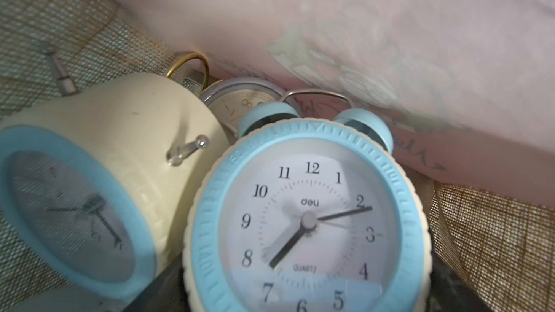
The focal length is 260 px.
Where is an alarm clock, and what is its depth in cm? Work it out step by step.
Position in the image: (308, 259)
Opposite edges: (187, 224), (426, 224)
Apparent size = 426 - 187 = 239 px
True size ≈ 8.0 cm
Distance = focal length × true size / apparent size = 260 × 8.0 / 239 = 8.7 cm
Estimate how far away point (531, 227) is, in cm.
14.6
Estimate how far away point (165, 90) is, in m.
0.103
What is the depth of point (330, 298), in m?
0.080
